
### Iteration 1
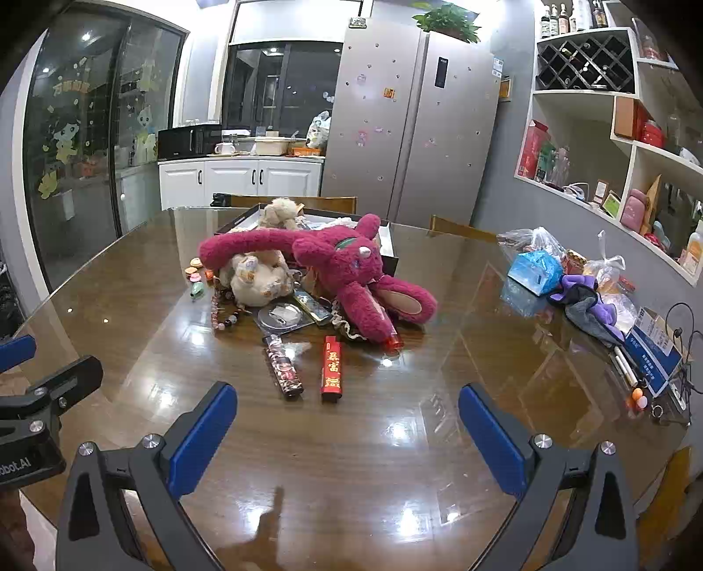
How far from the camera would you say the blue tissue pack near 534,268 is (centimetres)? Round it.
49

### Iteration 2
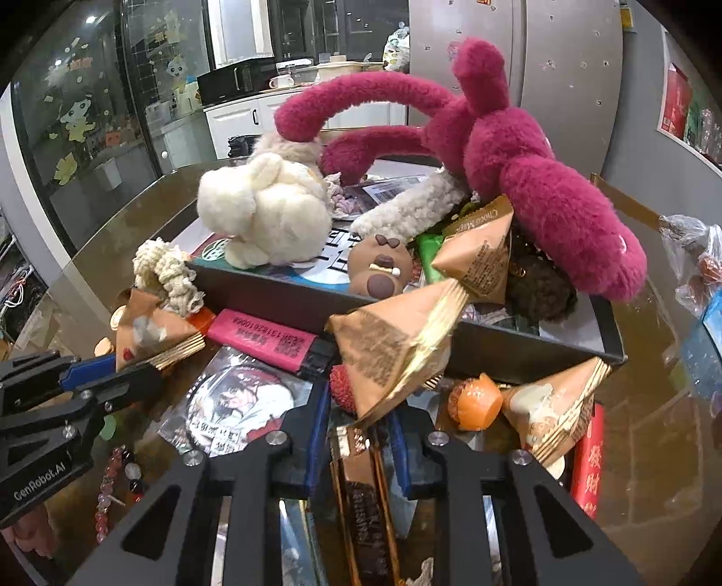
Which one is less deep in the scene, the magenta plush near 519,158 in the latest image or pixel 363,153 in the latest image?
magenta plush near 519,158 in the latest image

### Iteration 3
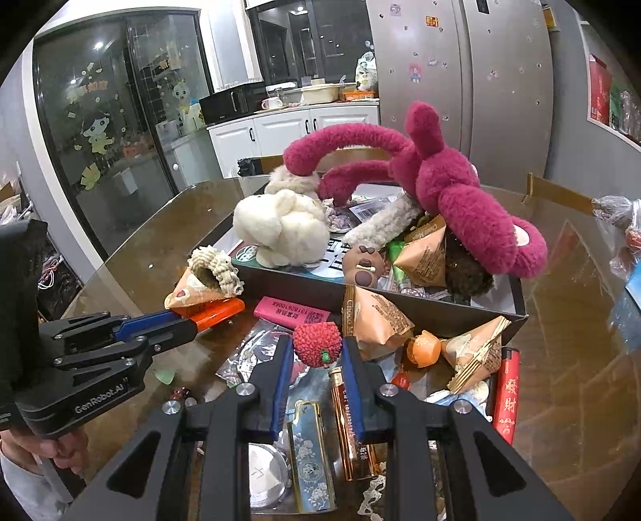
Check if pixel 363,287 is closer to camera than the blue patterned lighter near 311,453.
No.
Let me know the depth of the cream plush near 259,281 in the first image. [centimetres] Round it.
31
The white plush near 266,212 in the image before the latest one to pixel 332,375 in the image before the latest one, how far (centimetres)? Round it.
9
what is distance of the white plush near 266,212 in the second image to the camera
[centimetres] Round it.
14
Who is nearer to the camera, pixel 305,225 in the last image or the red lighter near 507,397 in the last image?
red lighter near 507,397 in the last image
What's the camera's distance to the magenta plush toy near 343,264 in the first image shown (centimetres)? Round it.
30
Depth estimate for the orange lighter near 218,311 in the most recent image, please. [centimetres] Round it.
19
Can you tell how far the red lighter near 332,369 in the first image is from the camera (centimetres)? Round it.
25
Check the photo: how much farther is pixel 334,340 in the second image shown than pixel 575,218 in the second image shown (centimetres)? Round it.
6
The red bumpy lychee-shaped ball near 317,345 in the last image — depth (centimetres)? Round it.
11
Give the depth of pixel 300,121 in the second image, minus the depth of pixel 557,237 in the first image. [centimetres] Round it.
-65
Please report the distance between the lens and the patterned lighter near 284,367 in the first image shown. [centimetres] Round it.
25
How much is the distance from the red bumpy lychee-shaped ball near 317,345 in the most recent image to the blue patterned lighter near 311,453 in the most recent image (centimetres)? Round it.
8
